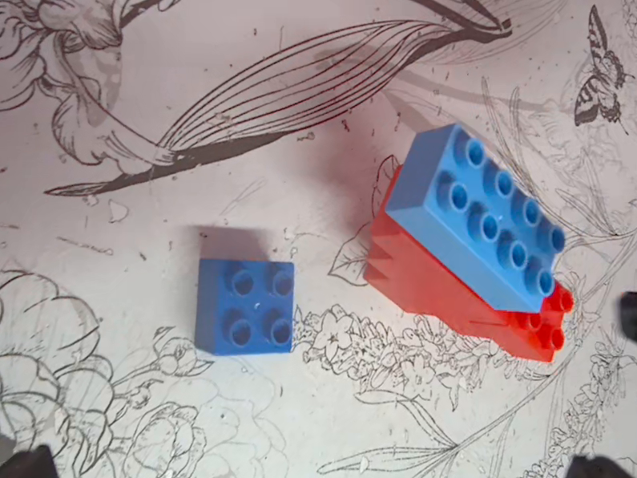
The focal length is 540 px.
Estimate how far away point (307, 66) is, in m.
0.245
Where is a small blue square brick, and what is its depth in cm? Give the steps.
Position in the image: (246, 291)
Endpoints: (197, 306), (292, 310)
Apparent size = √((292 - 197)² + (310 - 306)²) = 95 px
Physical size ≈ 3.5 cm
Distance = focal length · physical size / apparent size = 540 · 3.5 / 95 = 19.9 cm
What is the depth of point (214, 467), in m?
0.202
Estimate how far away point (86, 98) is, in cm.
19.2
